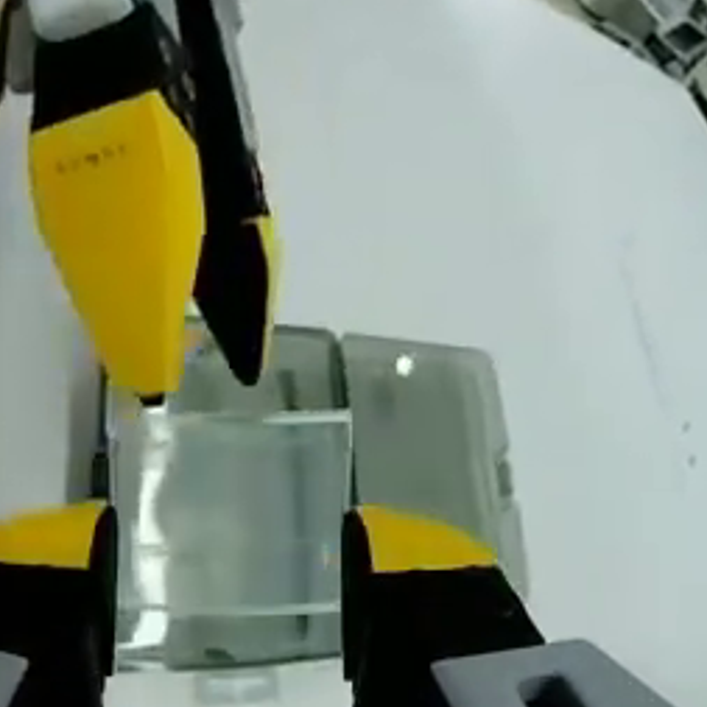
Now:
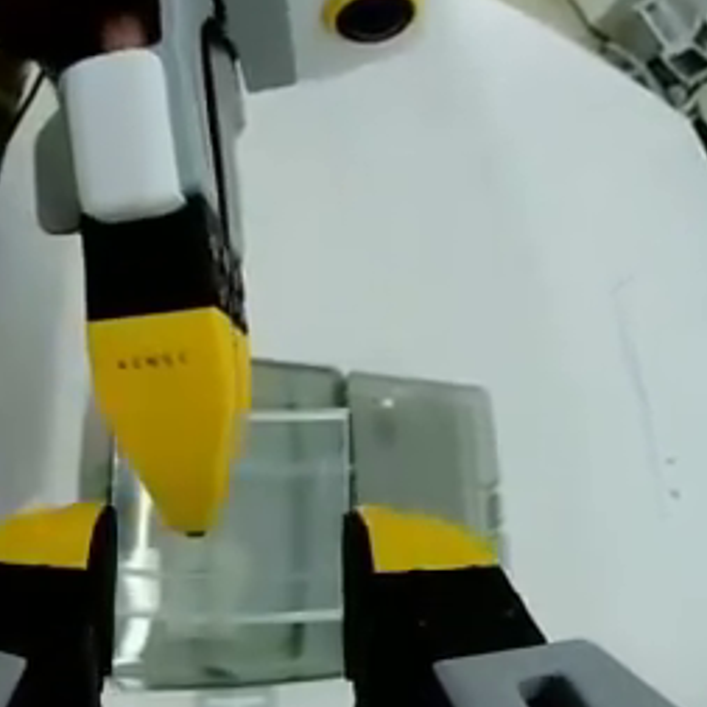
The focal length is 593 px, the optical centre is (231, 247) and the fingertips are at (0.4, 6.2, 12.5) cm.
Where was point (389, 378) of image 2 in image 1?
[386, 340]
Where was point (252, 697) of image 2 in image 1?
[254, 678]
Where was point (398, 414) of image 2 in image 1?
[396, 381]
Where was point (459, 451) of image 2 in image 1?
[464, 417]
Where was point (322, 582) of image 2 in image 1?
[325, 556]
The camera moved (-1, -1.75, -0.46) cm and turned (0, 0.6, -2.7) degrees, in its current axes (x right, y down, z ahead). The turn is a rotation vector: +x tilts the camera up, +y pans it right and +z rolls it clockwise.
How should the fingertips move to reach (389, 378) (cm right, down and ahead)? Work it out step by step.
Same point in image 1: (386, 340)
Lens distortion: too large to triangulate
Estimated depth ≈ 31.8 cm
Right of the camera ≈ 8.8 cm
Down from the camera ≈ 7.3 cm
Offset = (right, down, depth) - fingertips = (8.8, 7.3, 31.8) - (0.4, 6.2, 12.5) = (8.4, 1.1, 19.3) cm
If I closed now, would that point be between the fingertips? no
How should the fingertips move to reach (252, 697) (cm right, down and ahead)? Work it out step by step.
Same point in image 1: (254, 678)
Lens distortion: too large to triangulate
Estimated depth ≈ 20.1 cm
Right of the camera ≈ 0.9 cm
Down from the camera ≈ 19.3 cm
Offset = (right, down, depth) - fingertips = (0.9, 19.3, 20.1) - (0.4, 6.2, 12.5) = (0.5, 13.1, 7.6) cm
If I closed now, would that point be between the fingertips? no
